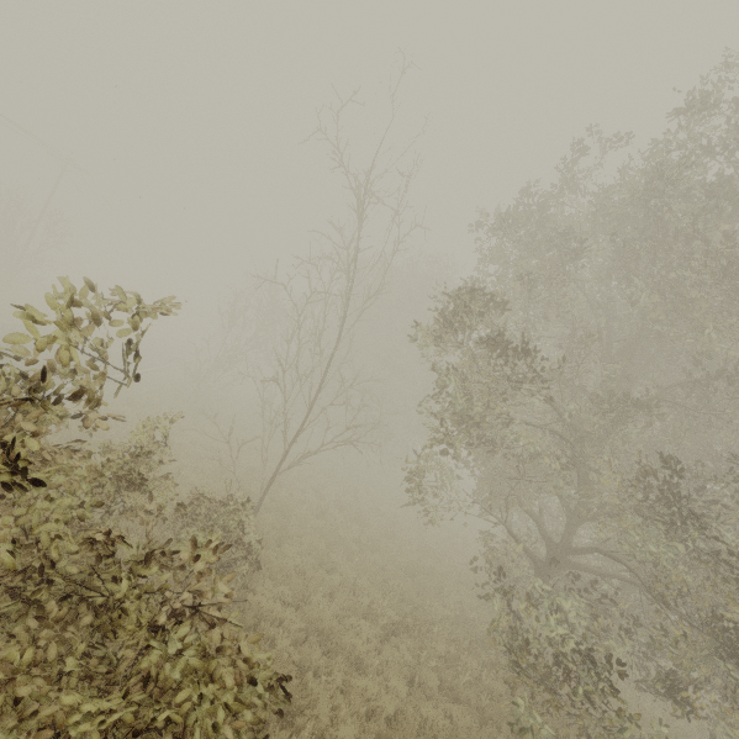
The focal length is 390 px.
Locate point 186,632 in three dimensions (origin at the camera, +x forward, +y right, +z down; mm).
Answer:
(3585, -1692, 2436)

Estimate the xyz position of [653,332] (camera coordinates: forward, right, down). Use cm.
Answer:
(1073, 759, -97)

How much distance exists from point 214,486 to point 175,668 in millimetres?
11428

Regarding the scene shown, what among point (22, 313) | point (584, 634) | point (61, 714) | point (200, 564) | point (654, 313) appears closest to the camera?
point (22, 313)

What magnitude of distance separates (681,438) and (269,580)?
11.9 metres

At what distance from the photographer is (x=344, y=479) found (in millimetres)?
22569

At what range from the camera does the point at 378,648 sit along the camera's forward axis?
9.63m

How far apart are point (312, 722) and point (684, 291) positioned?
37.1 ft

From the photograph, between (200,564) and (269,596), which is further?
(269,596)

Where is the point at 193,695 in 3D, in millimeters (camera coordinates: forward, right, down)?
(3437, -1571, 2900)

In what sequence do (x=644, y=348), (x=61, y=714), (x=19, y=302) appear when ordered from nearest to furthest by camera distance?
(x=61, y=714), (x=644, y=348), (x=19, y=302)

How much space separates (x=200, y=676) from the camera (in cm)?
358

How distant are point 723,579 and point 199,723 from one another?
25.2 feet

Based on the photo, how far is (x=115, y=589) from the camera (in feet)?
11.2

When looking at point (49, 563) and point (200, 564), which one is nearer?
point (49, 563)

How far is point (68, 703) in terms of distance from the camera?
3.05 metres

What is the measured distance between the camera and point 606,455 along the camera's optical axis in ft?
38.0

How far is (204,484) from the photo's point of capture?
14088 mm

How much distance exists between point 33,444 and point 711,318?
473 inches

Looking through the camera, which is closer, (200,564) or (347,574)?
(200,564)

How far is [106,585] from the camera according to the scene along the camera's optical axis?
336 cm

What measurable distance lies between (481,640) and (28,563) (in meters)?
12.2
